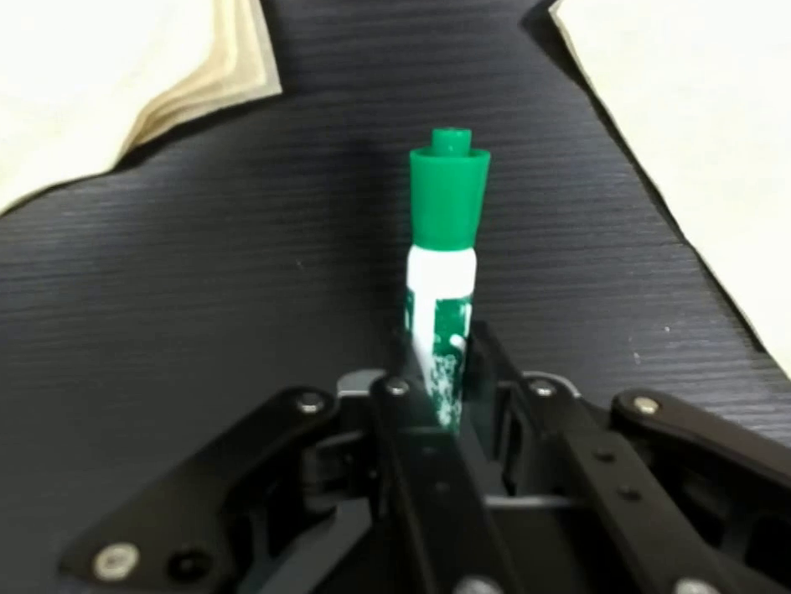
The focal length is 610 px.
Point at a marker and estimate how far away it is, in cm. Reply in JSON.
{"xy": [447, 164], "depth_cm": 13.1}
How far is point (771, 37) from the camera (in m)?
0.158
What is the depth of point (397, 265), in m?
0.181
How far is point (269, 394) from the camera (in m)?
0.195
